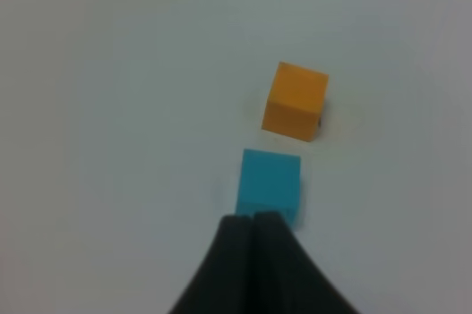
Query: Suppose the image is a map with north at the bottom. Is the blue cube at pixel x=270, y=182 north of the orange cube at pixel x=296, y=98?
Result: Yes.
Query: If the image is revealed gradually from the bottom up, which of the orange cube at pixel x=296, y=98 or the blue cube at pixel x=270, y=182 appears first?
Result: The blue cube.
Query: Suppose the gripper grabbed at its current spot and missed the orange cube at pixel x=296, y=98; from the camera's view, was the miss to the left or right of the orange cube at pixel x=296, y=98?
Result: Left.
